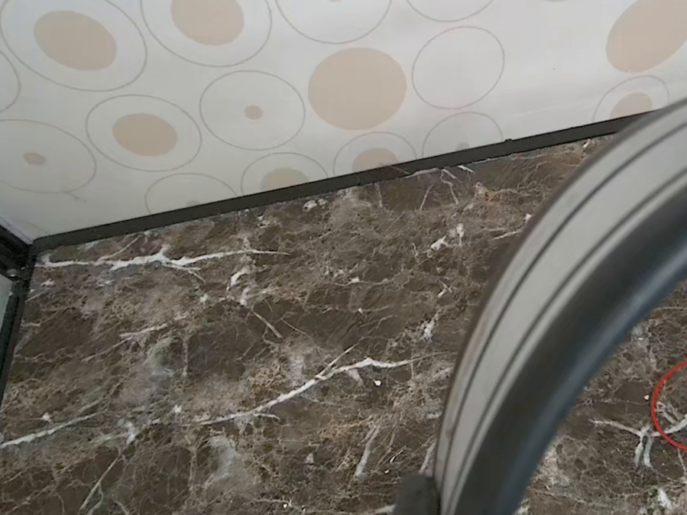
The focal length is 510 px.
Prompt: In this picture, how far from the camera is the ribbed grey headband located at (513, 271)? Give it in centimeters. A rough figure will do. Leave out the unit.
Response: 8

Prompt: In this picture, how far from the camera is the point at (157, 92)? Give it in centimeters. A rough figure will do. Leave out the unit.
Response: 53

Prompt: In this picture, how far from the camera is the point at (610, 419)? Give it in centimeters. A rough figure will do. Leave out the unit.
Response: 43

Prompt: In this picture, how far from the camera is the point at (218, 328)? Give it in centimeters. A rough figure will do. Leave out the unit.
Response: 57

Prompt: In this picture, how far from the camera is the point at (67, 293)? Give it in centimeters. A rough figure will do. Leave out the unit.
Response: 63

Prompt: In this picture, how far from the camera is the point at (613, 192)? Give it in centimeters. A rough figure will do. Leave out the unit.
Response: 7

